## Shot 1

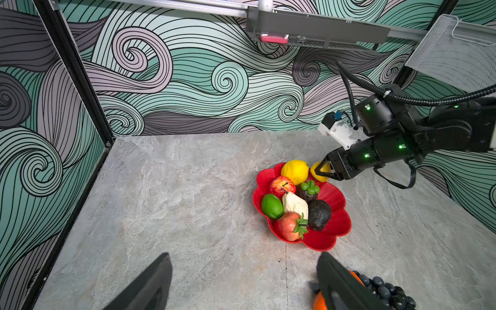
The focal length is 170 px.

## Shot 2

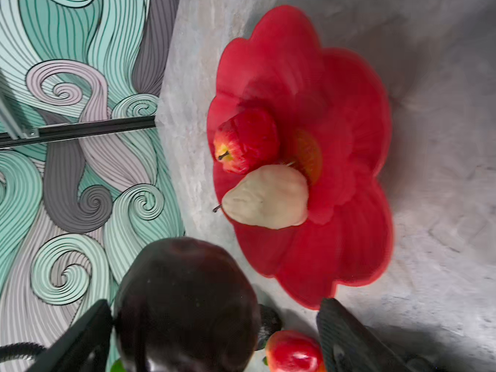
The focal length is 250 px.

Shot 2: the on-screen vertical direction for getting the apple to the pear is down
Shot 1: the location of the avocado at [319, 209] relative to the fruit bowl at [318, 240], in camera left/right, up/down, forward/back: 17 mm to the right, 59 mm up and 31 mm forward
